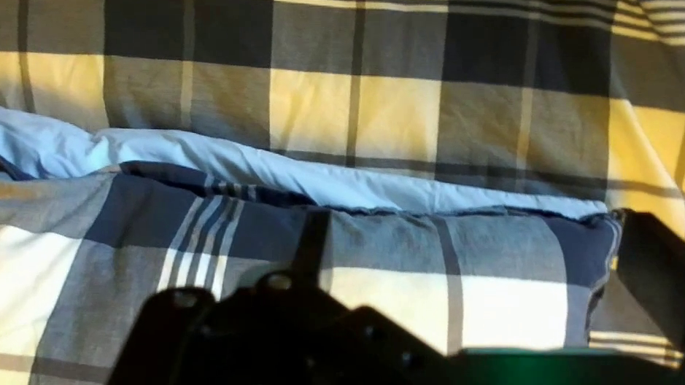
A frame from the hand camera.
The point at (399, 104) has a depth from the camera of 48.0 cm.
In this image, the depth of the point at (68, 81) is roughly 50.9 cm.
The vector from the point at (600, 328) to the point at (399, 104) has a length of 28.0 cm.
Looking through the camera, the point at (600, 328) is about 49.0 cm away.
